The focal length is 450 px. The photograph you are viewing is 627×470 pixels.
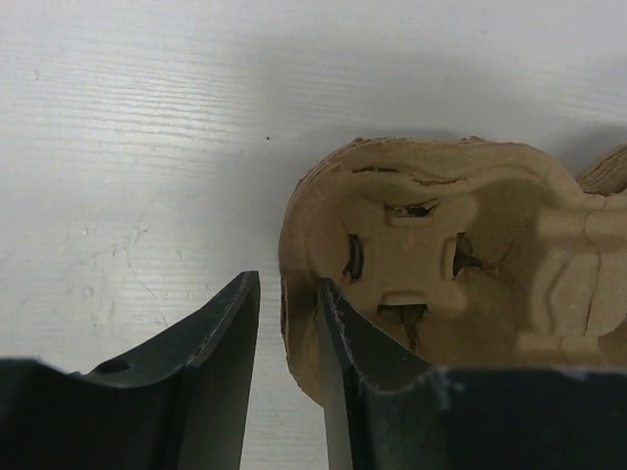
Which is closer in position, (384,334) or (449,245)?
(384,334)

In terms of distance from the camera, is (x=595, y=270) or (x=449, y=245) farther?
(x=449, y=245)

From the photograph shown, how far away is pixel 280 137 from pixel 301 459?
17.3cm

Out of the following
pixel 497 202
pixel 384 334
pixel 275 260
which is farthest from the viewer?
pixel 275 260

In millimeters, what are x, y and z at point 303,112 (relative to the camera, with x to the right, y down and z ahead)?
(-4, -53, 193)

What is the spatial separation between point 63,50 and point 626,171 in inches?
8.64

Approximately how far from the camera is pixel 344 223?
0.184 metres

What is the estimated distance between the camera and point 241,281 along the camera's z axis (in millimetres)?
133

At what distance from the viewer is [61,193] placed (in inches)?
7.53

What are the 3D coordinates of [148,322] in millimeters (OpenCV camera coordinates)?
(-80, 42, 212)

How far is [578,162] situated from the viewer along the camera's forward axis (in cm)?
21.3

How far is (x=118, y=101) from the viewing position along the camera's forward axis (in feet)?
0.603

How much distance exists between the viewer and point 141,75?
182 millimetres

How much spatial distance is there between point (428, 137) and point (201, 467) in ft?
0.557

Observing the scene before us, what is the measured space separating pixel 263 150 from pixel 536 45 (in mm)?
129

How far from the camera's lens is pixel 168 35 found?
17.9 cm

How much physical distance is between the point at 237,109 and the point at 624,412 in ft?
0.592

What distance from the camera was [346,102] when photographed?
0.194 meters

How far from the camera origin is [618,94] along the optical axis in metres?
0.206

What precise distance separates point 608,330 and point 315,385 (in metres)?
0.107

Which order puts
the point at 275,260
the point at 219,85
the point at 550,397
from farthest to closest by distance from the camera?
1. the point at 275,260
2. the point at 219,85
3. the point at 550,397

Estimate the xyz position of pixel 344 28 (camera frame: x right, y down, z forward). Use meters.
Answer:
(0.013, -0.087, 0.186)

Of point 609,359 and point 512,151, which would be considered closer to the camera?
point 512,151
